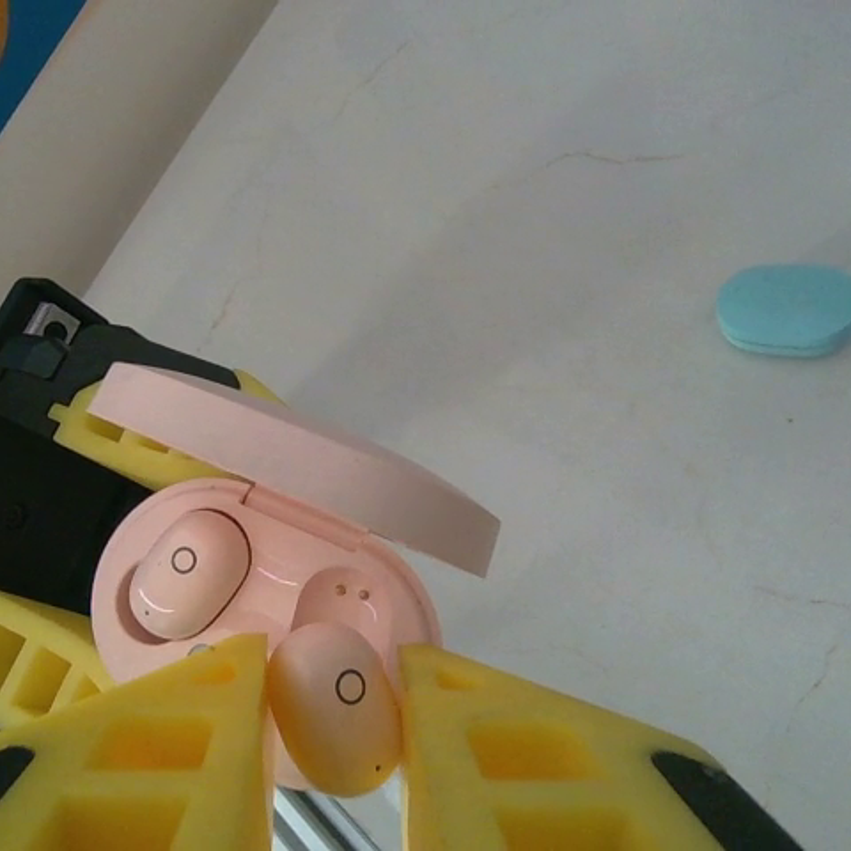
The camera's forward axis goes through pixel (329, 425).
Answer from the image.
how far away is the lid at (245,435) from the gripper's fingertips in x, y and z? use cm and camera axes x right, y down, z forward, measuring from the fingertips. [-1.2, -3.2, -0.3]
Locate the pink earbud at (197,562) in 3D relative to the camera. Output x, y, z in cm, where the axes are x right, y down, z forward. [-2.0, 2.1, 10.7]
